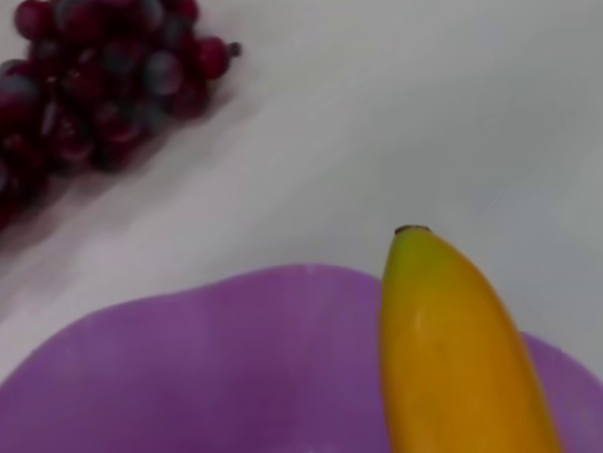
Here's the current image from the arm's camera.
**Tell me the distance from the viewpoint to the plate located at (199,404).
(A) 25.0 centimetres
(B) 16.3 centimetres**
A

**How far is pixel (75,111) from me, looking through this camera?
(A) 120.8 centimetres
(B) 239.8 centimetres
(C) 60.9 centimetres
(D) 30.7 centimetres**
D

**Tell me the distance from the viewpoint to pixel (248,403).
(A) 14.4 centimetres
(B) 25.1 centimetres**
B

